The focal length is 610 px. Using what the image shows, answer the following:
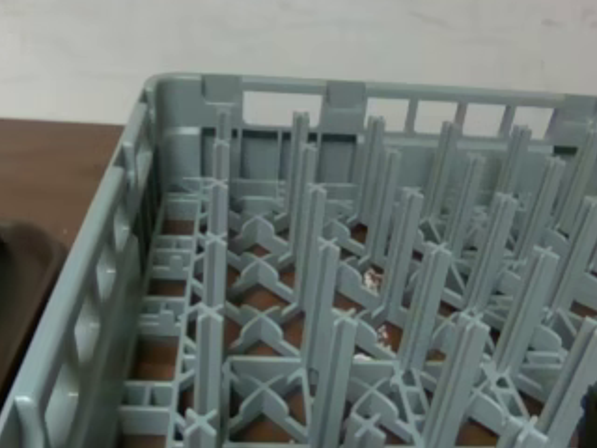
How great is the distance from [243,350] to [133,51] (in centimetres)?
35.4

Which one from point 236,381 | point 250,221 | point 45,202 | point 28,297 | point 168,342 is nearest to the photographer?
point 236,381

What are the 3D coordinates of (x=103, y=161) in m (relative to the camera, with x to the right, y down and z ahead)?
(-0.175, -0.056, 0.533)

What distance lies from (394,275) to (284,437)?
0.373 feet

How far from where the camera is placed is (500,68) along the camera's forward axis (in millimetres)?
594

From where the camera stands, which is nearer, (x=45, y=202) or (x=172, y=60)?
(x=45, y=202)

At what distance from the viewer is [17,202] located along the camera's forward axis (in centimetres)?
46.1

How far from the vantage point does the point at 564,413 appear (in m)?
0.28

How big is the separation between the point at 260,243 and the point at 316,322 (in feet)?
0.46

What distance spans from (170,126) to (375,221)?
0.16 m

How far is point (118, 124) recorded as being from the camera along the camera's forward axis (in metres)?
0.60

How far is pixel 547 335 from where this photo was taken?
1.176ft

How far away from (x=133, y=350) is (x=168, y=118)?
0.18 m

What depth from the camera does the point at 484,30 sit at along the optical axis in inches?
22.64

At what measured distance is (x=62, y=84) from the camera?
58.1 cm

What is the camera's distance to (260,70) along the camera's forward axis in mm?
584

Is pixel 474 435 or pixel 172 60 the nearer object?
pixel 474 435

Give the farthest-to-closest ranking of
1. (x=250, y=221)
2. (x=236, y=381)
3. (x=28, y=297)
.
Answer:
1. (x=250, y=221)
2. (x=28, y=297)
3. (x=236, y=381)

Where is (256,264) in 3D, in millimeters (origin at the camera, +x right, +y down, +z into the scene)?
(-28, 26, 392)

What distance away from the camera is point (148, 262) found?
37.5 centimetres

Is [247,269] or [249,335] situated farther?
[247,269]

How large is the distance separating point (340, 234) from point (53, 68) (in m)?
0.34

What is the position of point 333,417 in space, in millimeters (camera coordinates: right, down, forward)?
(15, 85, 268)
